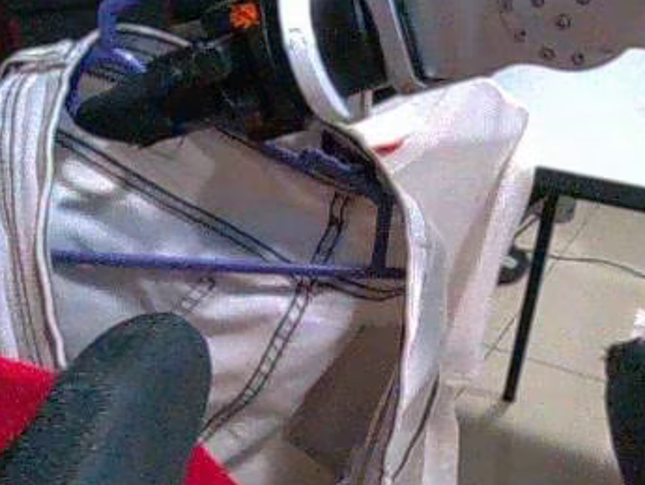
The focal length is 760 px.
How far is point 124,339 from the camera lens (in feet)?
0.30

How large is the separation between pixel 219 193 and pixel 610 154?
1.519ft

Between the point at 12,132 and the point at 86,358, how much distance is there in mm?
273

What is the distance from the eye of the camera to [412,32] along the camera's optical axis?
0.29 meters

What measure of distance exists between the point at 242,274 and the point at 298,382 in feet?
0.20

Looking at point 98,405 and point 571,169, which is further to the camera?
point 571,169

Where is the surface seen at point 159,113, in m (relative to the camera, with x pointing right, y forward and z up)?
(-0.068, 0.326, 0.054)

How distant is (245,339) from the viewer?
371 mm

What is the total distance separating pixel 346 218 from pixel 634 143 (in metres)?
0.46

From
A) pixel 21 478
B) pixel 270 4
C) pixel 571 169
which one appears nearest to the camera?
pixel 21 478

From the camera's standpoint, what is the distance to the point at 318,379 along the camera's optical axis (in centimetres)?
38.0

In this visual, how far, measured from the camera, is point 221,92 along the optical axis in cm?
31.1

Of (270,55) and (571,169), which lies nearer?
(270,55)

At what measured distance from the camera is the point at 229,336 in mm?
370

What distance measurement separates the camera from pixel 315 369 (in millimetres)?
377

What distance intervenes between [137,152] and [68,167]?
0.108ft

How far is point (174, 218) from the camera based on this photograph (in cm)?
36.8

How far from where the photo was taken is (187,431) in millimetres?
95

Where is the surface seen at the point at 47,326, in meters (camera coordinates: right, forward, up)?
(-0.119, 0.332, -0.037)

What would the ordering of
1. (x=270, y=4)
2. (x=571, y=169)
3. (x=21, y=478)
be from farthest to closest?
(x=571, y=169) → (x=270, y=4) → (x=21, y=478)

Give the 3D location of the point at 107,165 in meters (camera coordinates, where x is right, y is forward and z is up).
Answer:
(-0.101, 0.364, 0.036)

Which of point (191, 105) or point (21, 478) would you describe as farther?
point (191, 105)

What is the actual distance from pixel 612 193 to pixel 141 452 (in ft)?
2.12
